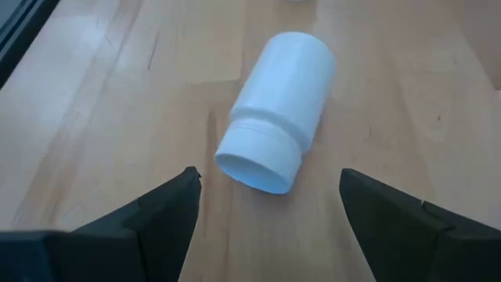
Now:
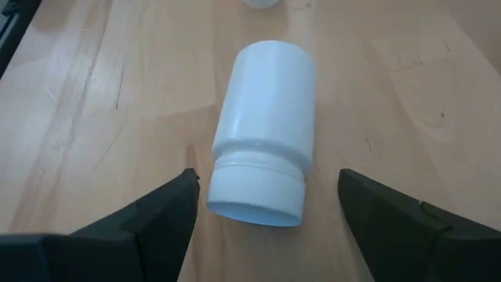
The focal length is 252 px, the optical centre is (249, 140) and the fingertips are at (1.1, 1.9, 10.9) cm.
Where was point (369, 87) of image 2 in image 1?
[378, 87]
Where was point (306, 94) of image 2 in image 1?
[320, 83]
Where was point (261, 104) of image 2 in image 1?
[278, 84]
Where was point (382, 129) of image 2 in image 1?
[382, 127]
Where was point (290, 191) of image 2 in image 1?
[286, 158]
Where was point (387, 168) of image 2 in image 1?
[381, 161]
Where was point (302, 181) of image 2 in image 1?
[299, 157]
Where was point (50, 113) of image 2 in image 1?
[84, 66]
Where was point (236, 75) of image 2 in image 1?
[261, 58]
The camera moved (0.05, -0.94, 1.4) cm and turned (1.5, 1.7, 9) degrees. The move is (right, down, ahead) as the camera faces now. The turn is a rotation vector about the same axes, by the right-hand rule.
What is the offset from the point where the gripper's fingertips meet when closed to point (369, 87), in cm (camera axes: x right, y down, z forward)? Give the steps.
In image 1: (378, 87)
Lens distortion: small
Corrected for the turn = (378, 87) rotated by (-1.5, -1.7, -9) degrees = (359, 76)
Shift in y = 76 − 87 = -11 px
Pixels from centre = 76 − 140 = -64 px
Depth = (focal length × move down − pixels from centre × move ahead) ÷ shift = (252 × (-0.94) − (-64) × 1.4) ÷ (-11) = (-236.88 − (-89.6)) ÷ (-11) = -147.28 ÷ (-11) = 13.4 cm
Right of the camera = (x − centre x) × depth ÷ focal length = (369 − 249) × 13.4 ÷ 252 = 6.4 cm
Down from the camera = (y − centre y) × depth ÷ focal length = (87 − 140) × 13.4 ÷ 252 = -2.8 cm
From the fingertips = (right, down, depth) − fingertips = (6.4, -2.8, 13.4) − (1.1, 1.9, 10.9) = (5.3, -4.7, 2.5) cm
Would the fingertips close on that exact spot? no
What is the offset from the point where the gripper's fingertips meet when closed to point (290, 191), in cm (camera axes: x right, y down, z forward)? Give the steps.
In image 1: (286, 158)
Lens distortion: small
Corrected for the turn = (286, 158) rotated by (-1.5, -1.7, -9) degrees = (281, 159)
Shift in y = 159 − 191 = -32 px
Pixels from centre = 159 − 140 = 19 px
Depth = (focal length × move down − pixels from centre × move ahead) ÷ shift = (252 × (-0.94) − 19 × 1.4) ÷ (-32) = (-236.88 − 26.6) ÷ (-32) = -263.48 ÷ (-32) = 8.2 cm
Right of the camera = (x − centre x) × depth ÷ focal length = (290 − 249) × 8.2 ÷ 252 = 1.3 cm
Down from the camera = (y − centre y) × depth ÷ focal length = (191 − 140) × 8.2 ÷ 252 = 1.7 cm
From the fingertips = (right, down, depth) − fingertips = (1.3, 1.7, 8.2) − (1.1, 1.9, 10.9) = (0.2, -0.2, -2.7) cm
Would the fingertips close on that exact spot? maybe
